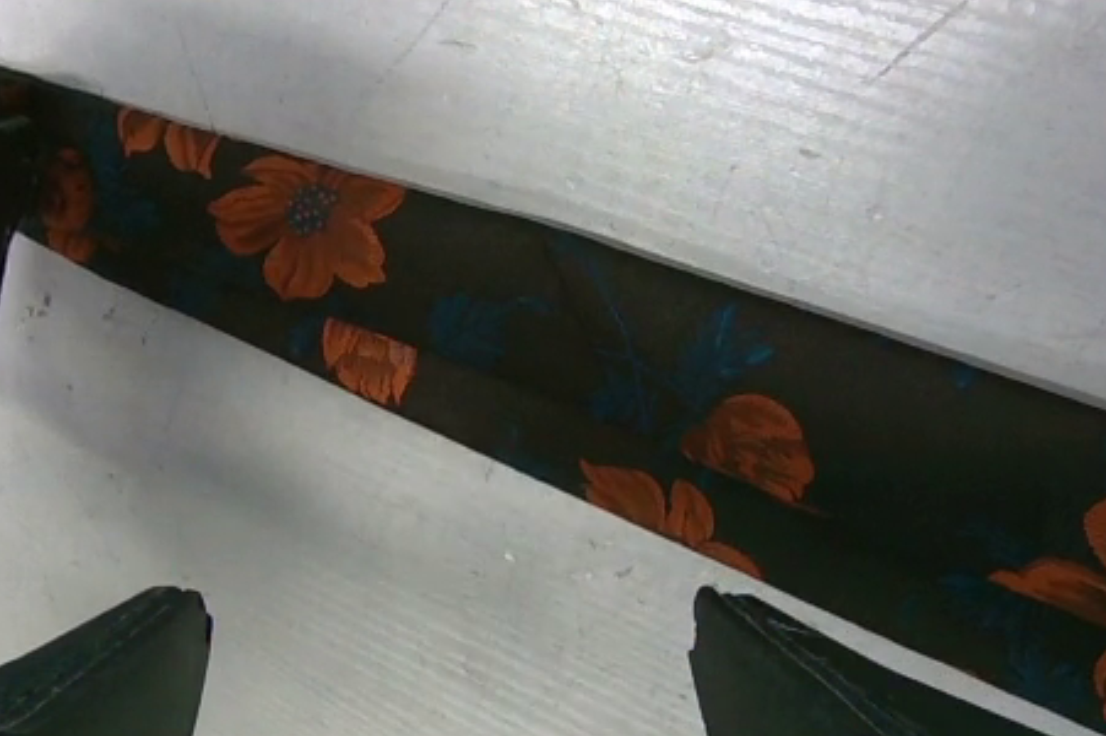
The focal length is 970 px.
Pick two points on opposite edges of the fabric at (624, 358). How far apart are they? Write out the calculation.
Actual span ≈ 4.7 cm
Opposite edges: (567, 488), (665, 266)
Apparent span = sqrt((665 - 567)^2 + (488 - 266)^2) = 243 px
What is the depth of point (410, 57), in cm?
18.8
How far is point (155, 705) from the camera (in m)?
0.13
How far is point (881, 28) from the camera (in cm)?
14.9
